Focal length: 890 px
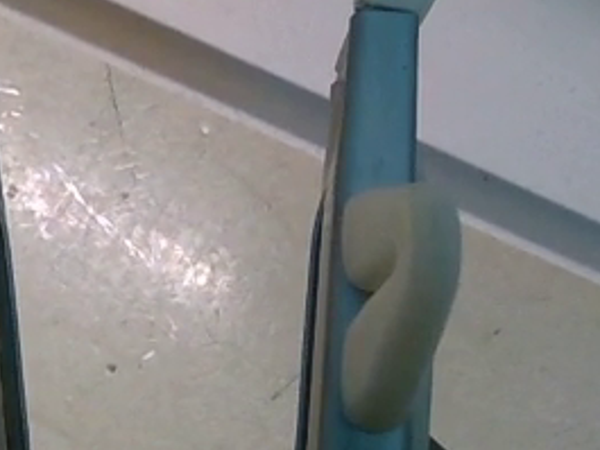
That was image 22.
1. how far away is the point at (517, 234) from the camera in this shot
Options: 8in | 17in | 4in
8in
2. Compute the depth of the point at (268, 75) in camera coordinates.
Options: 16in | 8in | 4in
8in
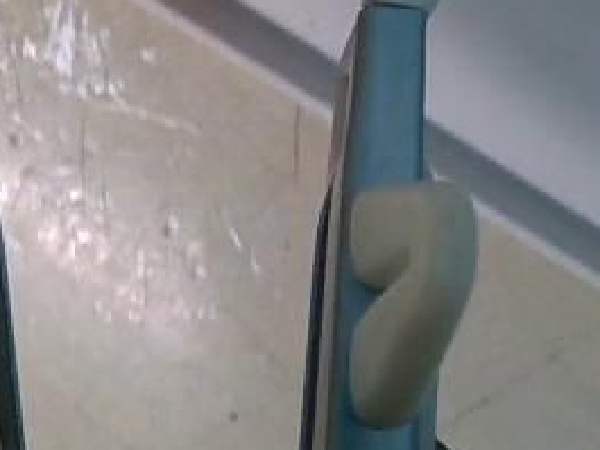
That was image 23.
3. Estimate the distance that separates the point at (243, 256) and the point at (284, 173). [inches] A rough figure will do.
1in
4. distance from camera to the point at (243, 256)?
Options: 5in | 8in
8in
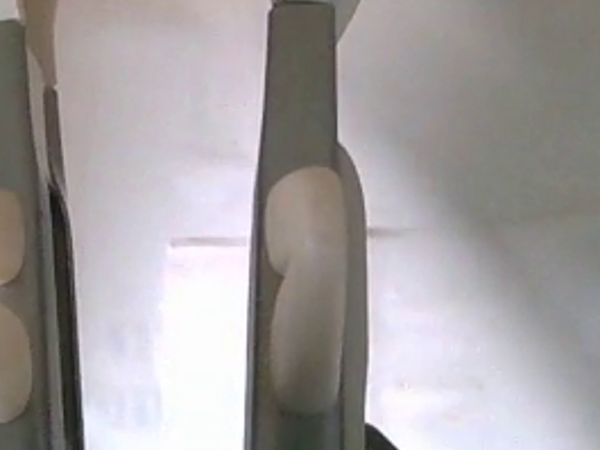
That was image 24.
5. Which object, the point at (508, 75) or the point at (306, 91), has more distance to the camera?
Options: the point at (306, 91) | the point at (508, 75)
the point at (508, 75)
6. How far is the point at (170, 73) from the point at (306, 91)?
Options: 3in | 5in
5in
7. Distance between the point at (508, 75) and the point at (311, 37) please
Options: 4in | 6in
4in
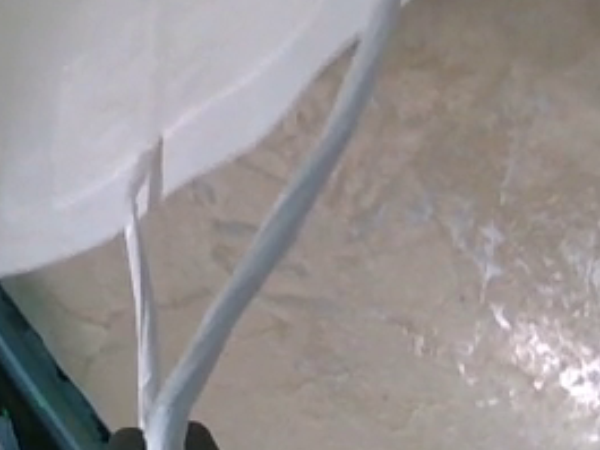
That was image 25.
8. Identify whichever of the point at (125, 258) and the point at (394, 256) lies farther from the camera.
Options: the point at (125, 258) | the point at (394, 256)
the point at (125, 258)
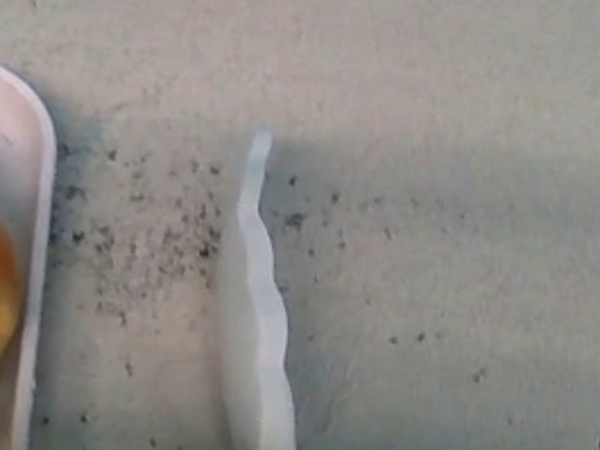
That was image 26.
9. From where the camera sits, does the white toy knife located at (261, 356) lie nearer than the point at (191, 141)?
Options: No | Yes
Yes
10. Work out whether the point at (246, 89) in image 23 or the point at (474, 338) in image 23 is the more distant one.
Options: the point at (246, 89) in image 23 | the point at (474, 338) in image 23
the point at (474, 338) in image 23
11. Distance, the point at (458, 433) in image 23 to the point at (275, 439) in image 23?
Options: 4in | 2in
2in
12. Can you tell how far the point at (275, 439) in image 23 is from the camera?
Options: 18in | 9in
9in
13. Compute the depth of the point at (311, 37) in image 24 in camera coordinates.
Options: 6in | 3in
3in
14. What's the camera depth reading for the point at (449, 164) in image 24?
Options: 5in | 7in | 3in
7in
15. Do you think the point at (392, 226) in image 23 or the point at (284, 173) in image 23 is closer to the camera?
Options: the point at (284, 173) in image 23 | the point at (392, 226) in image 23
the point at (392, 226) in image 23
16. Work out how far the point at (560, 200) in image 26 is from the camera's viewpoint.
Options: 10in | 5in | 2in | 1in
10in
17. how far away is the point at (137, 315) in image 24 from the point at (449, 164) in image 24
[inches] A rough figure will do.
3in
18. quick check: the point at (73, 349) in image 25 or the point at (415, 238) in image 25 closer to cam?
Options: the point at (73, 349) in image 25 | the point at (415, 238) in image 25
the point at (415, 238) in image 25
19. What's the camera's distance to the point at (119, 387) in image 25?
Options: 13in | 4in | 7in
13in
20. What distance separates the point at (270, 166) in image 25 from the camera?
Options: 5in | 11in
11in
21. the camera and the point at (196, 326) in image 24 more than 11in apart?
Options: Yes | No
No
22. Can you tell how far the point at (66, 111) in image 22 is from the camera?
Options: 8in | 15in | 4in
8in
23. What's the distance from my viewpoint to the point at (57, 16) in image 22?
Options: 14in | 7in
7in
